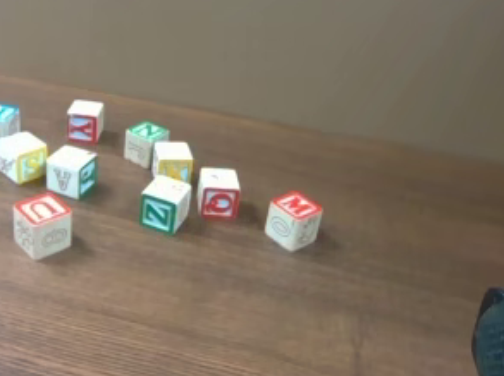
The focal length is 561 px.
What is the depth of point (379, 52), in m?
0.59
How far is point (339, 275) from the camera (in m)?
0.41
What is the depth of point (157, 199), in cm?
42.3
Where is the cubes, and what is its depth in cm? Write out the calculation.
Pixel: (42, 223)
Edges: (42, 194), (42, 258)
Span in the image = 258 - 194 = 64 px
Physical span ≈ 4.4 cm
Distance = focal length × physical span / span in the image = 561 × 4.4 / 64 = 38.6 cm
